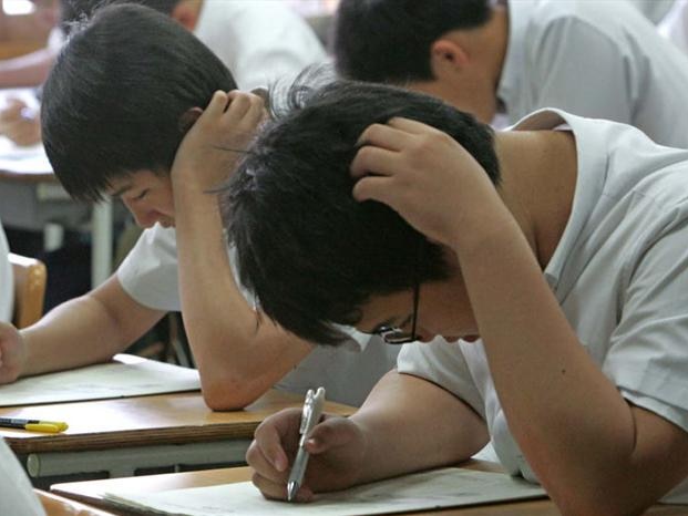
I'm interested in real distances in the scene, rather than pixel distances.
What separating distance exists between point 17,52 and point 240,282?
10.7m

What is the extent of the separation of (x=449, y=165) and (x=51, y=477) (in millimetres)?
1197

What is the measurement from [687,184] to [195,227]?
1383 mm

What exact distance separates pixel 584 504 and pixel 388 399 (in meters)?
0.74

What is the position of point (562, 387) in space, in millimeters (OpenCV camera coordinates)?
(191, 113, 2541)

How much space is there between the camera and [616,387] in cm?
262

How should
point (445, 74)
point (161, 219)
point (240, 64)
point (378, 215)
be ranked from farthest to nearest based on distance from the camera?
point (240, 64), point (445, 74), point (161, 219), point (378, 215)

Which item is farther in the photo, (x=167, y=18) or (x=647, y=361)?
(x=167, y=18)

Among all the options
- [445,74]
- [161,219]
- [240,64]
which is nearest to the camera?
[161,219]

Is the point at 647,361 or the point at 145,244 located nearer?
the point at 647,361

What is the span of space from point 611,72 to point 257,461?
240cm

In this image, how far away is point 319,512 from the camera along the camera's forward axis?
2789mm

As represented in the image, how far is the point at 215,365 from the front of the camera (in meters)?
3.88

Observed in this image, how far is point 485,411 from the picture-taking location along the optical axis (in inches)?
127

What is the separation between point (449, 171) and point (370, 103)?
0.12 meters

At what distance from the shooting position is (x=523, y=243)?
2544 millimetres

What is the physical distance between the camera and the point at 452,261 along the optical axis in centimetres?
259

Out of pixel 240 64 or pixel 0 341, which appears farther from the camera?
pixel 240 64

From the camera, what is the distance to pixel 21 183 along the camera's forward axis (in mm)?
7832

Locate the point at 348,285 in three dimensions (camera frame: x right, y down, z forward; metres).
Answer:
(0.00, 0.02, 2.51)

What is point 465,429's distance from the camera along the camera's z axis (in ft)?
10.8

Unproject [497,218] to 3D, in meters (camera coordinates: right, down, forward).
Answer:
(0.13, -0.03, 2.53)

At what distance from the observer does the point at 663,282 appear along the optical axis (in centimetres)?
263
